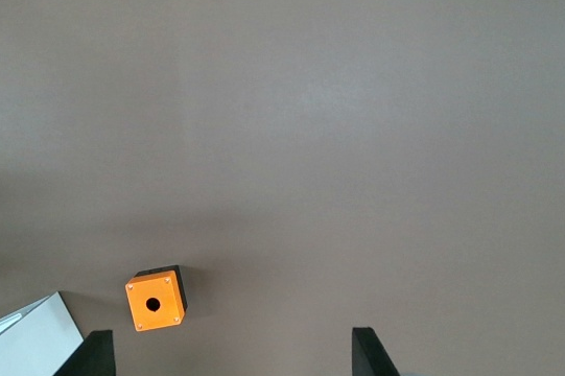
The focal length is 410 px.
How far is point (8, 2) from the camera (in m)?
0.63
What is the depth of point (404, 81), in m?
0.64
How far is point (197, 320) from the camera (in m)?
0.69
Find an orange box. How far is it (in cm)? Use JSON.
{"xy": [157, 299], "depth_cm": 63.2}
